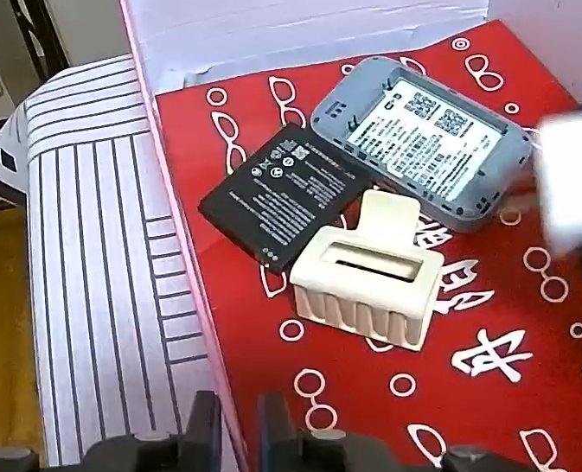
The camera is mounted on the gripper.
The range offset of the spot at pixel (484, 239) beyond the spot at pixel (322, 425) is 37 mm.
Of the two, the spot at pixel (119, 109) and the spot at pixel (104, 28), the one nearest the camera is the spot at pixel (119, 109).
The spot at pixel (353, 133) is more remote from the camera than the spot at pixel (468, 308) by 47 mm.
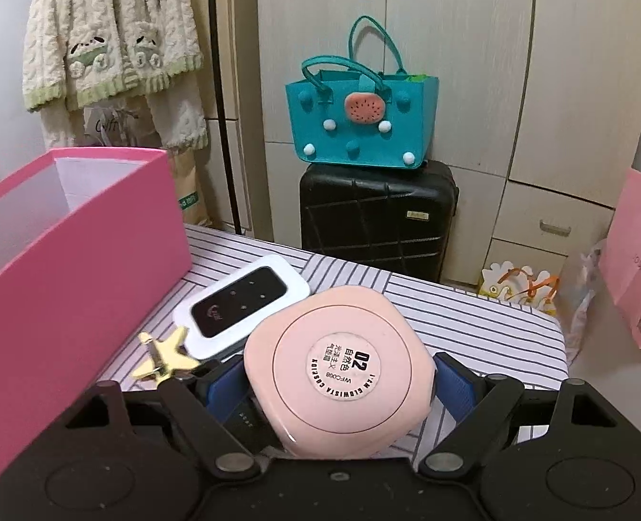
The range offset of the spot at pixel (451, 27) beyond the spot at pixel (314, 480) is 616 mm.
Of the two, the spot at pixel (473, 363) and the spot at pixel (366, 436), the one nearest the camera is the spot at pixel (366, 436).
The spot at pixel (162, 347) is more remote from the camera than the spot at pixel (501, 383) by 138 mm.
